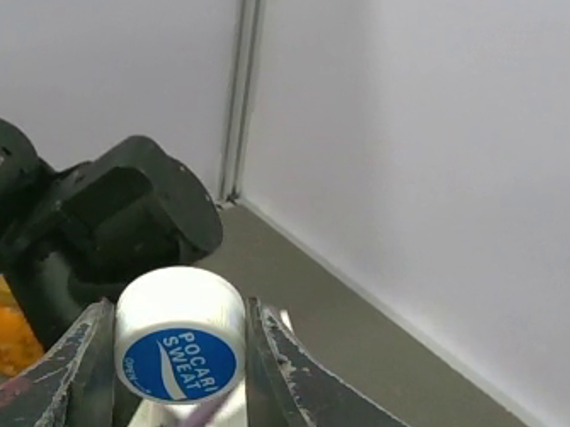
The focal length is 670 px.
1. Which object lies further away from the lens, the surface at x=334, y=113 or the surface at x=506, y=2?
Of the surface at x=334, y=113 and the surface at x=506, y=2, the one farther from the camera is the surface at x=334, y=113.
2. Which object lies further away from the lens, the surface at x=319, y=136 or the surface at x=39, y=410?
Of the surface at x=319, y=136 and the surface at x=39, y=410, the one farther from the camera is the surface at x=319, y=136.
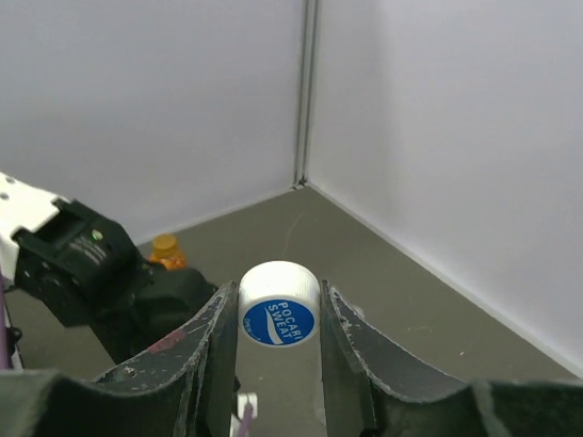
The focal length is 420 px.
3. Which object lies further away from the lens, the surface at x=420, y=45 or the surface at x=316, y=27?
Of the surface at x=420, y=45 and the surface at x=316, y=27, the one farther from the camera is the surface at x=316, y=27.
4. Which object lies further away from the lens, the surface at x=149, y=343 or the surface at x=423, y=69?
Of the surface at x=149, y=343 and the surface at x=423, y=69, the one farther from the camera is the surface at x=423, y=69.
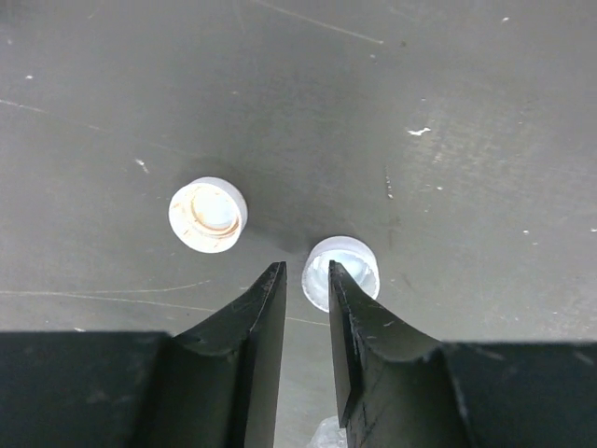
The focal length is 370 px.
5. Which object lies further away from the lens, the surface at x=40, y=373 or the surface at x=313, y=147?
Of the surface at x=40, y=373 and the surface at x=313, y=147, the one farther from the camera is the surface at x=313, y=147.
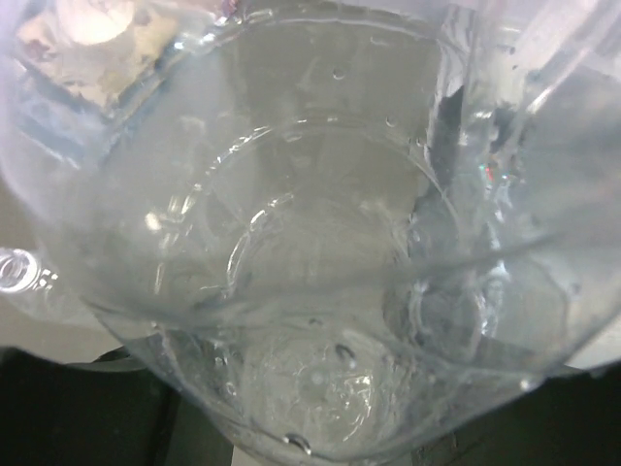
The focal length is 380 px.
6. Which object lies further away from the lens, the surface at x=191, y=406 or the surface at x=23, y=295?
Of the surface at x=191, y=406 and the surface at x=23, y=295, the one farther from the camera is the surface at x=23, y=295.
